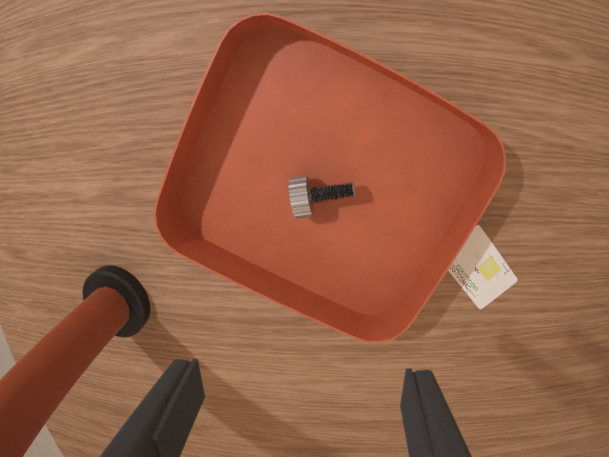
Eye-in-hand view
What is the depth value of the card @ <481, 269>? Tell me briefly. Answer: 37.7 centimeters or so.
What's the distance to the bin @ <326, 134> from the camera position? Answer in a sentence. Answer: The depth is 35.0 centimeters.
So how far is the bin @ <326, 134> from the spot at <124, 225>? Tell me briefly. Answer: Approximately 24.4 centimeters.
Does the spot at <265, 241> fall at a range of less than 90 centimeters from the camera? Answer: yes
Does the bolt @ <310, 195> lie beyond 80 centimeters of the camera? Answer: no
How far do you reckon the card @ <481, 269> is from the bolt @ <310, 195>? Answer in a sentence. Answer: I get 19.7 centimeters.
